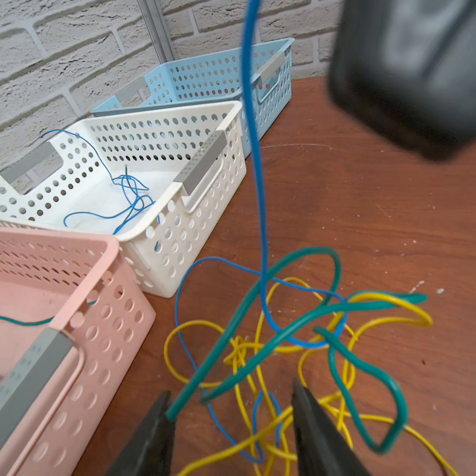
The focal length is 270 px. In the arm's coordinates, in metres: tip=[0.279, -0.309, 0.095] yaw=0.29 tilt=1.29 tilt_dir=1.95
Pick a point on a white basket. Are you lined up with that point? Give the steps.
White basket: at (191, 231)
Going straight down, the gripper lands at: (276, 448)
Offset right in the picture ~ -0.055 m
Offset up in the picture ~ 0.151 m
Picture right, in the arm's axes = (cos(yaw), sin(yaw)) = (cos(0.29), sin(0.29)) = (0.958, 0.286)
Picture up, in the arm's axes = (-sin(yaw), cos(yaw)) = (-0.286, 0.958)
Move = offset right * picture right + offset up * picture up = -0.055 * (0.958, 0.286) + 0.151 * (-0.286, 0.958) = (-0.096, 0.129) m
Goal = tip + move = (0.279, -0.309) + (-0.096, 0.129) = (0.183, -0.180) m
Distance to move = sqrt((-0.096)**2 + 0.129**2) = 0.161 m
Lined up (within 0.02 m)? 0.161 >= 0.02, so no
